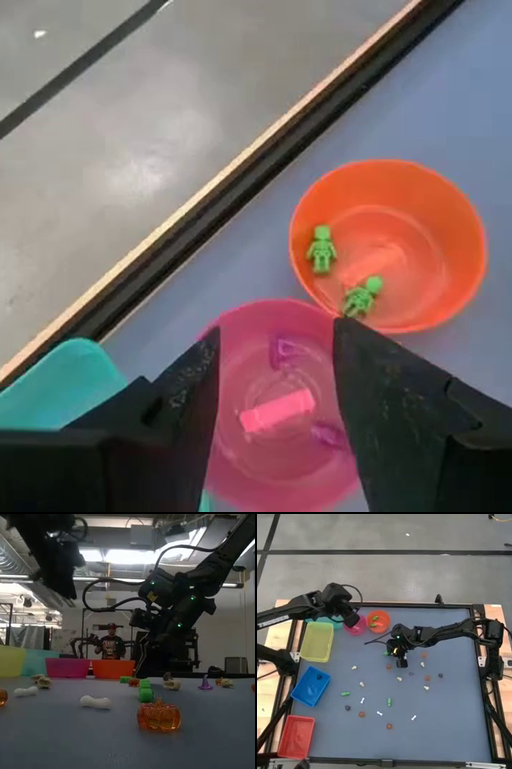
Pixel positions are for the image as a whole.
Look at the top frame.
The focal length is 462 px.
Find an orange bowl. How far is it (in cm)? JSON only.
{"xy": [389, 243], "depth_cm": 32.7}
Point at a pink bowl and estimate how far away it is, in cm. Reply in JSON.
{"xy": [248, 463], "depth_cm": 28.3}
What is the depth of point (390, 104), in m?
0.38
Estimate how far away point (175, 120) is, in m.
1.48
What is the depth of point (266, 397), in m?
0.30
